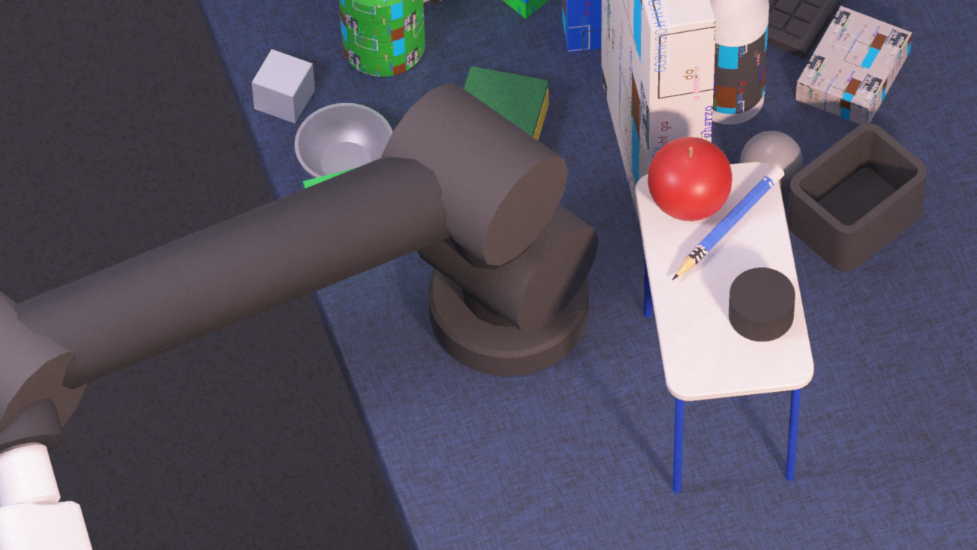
Prompt: Determine whether the box at (853, 66) is narrower than 0.04 metres. True or false?
Response: False.

Prompt: Width of the cap at (762, 304) please. [metres] Number only.
Response: 0.05

Prompt: How wide is the bin at (856, 197) where the fingers would close on it, in metres? Number only.
Response: 0.12

